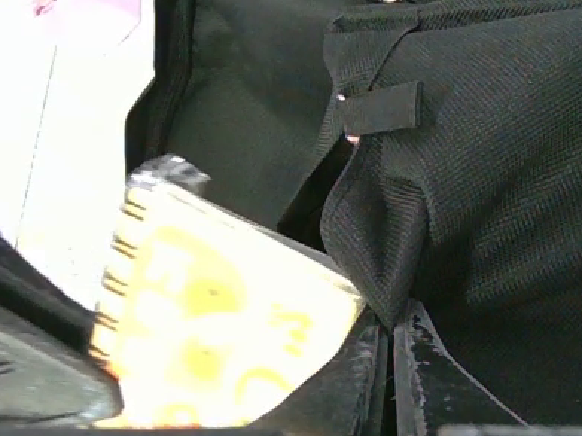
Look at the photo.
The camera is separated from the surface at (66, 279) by 67.7 centimetres.
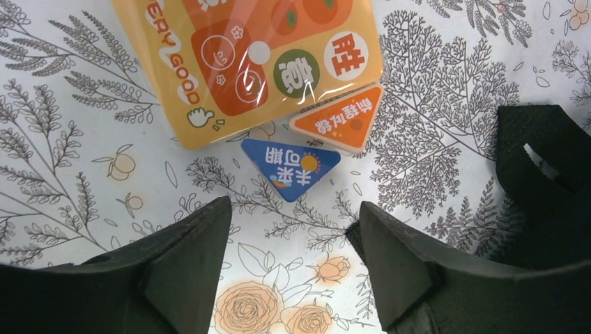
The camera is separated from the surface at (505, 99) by 17.5 centimetres.
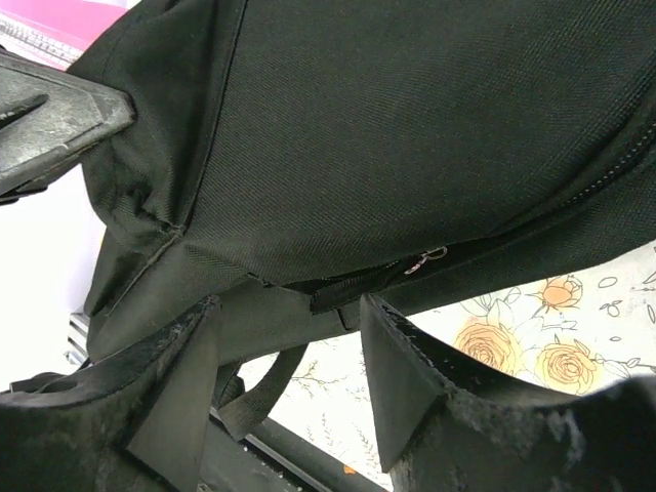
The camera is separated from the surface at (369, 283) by 19.5 centimetres.
